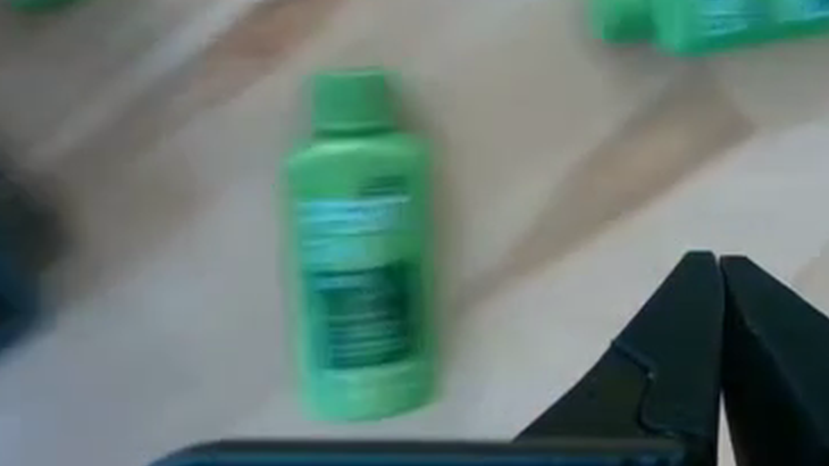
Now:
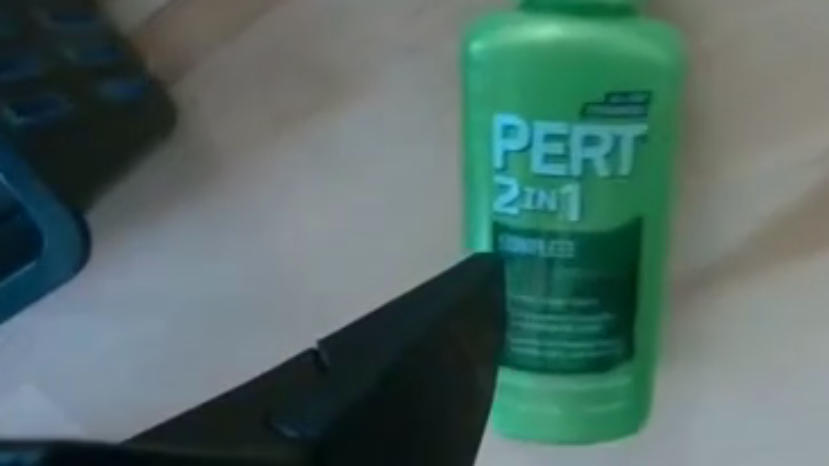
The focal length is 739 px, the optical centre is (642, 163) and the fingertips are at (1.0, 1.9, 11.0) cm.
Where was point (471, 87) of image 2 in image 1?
[290, 188]
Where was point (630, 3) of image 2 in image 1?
[384, 125]
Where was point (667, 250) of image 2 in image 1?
[438, 280]
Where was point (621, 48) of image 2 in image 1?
[380, 152]
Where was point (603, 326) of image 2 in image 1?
[393, 329]
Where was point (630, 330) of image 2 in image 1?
[412, 329]
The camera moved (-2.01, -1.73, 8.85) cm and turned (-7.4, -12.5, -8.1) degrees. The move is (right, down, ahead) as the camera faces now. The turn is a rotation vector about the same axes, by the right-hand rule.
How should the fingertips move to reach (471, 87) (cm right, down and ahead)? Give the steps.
Same point in image 1: (290, 188)
Lens distortion: small
Corrected for the turn = (290, 188) rotated by (7.4, 12.5, 8.1) degrees = (476, 58)
Shift in y = 58 - 87 = -29 px
Pixels from centre = 58 - 163 = -105 px
Depth = (focal length * move down - pixels from centre * move ahead) / shift = (739 * (-1.73) - (-105) * 8.85) / (-29) = (-1278.47 - (-929.25)) / (-29) = -349.22 / (-29) = 12.0 cm
Right of the camera = (x - centre x) * depth / focal length = (471 - 642) * 12.0 / 739 = -2.8 cm
Down from the camera = (y - centre y) * depth / focal length = (87 - 163) * 12.0 / 739 = -1.2 cm
From the fingertips = (right, down, depth) - fingertips = (-2.8, -1.2, 12.0) - (1.0, 1.9, 11.0) = (-3.8, -3.1, 1.0) cm
Between the fingers? no
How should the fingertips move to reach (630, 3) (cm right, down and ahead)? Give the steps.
Same point in image 1: (384, 125)
Lens distortion: small
Corrected for the turn = (384, 125) rotated by (7.4, 12.5, 8.1) degrees = (566, 8)
Shift in x = 566 - 630 = -64 px
Pixels from centre = 566 - 642 = -76 px
Depth = (focal length * move right - pixels from centre * move ahead) / shift = (739 * (-2.01) - (-76) * 8.85) / (-64) = (-1485.39 - (-672.6)) / (-64) = -812.79 / (-64) = 12.7 cm
Right of the camera = (x - centre x) * depth / focal length = (630 - 642) * 12.7 / 739 = -0.2 cm
Down from the camera = (y - centre y) * depth / focal length = (3 - 163) * 12.7 / 739 = -2.7 cm
From the fingertips = (right, down, depth) - fingertips = (-0.2, -2.7, 12.7) - (1.0, 1.9, 11.0) = (-1.2, -4.6, 1.7) cm
Between the fingers? no
